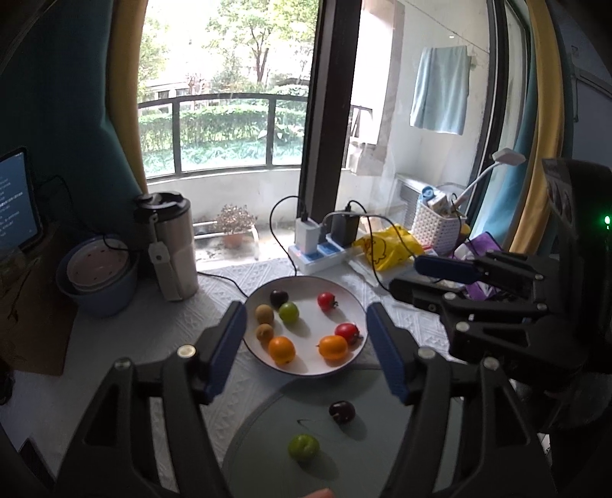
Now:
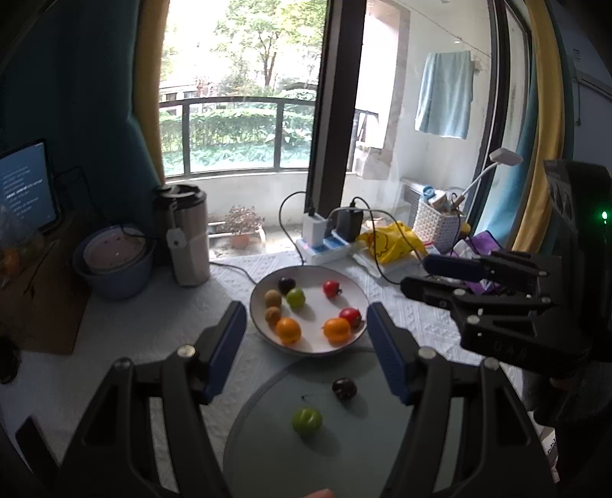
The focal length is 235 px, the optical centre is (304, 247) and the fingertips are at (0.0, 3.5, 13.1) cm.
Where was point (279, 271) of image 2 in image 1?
[270, 283]
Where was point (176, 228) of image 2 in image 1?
[158, 242]
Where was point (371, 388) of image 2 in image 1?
[369, 408]
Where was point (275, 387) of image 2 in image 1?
[270, 409]
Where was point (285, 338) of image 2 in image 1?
[279, 358]
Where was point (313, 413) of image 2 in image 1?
[309, 440]
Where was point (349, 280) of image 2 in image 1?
[345, 291]
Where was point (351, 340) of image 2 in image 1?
[349, 359]
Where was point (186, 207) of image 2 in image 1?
[168, 219]
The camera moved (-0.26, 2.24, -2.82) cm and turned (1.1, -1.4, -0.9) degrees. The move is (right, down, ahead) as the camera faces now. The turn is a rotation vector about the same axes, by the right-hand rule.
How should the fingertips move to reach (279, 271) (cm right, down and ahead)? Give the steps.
Match in image 1: (270, 283)
Lens distortion: small
Corrected for the turn = (270, 283) rotated by (-1.1, 1.4, 0.9) degrees = (275, 287)
Parallax in y = 287 - 271 = 16 px
Pixels from centre = 287 - 247 = 40 px
Depth = (focal length · move down - pixels from centre · move ahead) / parallax = (235 · 2.24 - 40 · (-2.82)) / 16 = (526.4 - (-112.8)) / 16 = 639.2 / 16 = 40.0 cm
Right of the camera = (x - centre x) · depth / focal length = (279 - 304) · 40.0 / 235 = -4.3 cm
Down from the camera = (y - centre y) · depth / focal length = (271 - 247) · 40.0 / 235 = 4.1 cm
Offset = (right, down, depth) - fingertips = (-4.3, 4.1, 40.0) - (0.0, 3.5, 13.1) = (-4.3, 0.6, 26.9) cm
Is that point where the fingertips would close? no
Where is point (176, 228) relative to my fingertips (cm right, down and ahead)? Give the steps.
Match in image 1: (158, 242)
Lens distortion: too large to triangulate
Depth by eye ≈ 29.4 cm
Right of the camera ≈ -18.0 cm
Down from the camera ≈ -2.6 cm
Offset = (right, down, depth) - fingertips = (-18.0, -2.6, 29.4) - (0.0, 3.5, 13.1) = (-18.0, -6.1, 16.3) cm
Is that point where the fingertips would close? no
